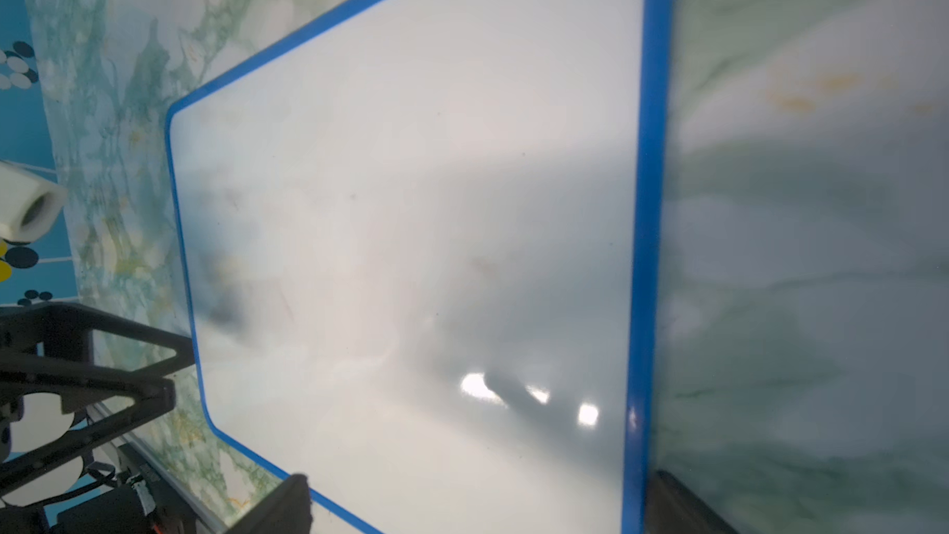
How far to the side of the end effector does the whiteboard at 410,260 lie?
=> 22mm left.
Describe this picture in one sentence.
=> A blank white board with a blue border lies on a marble-patterned surface, with black gripper parts and a white tubular object at the left.
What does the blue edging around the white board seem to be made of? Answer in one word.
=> Plastic
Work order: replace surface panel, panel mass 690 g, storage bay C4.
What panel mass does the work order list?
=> 690 g
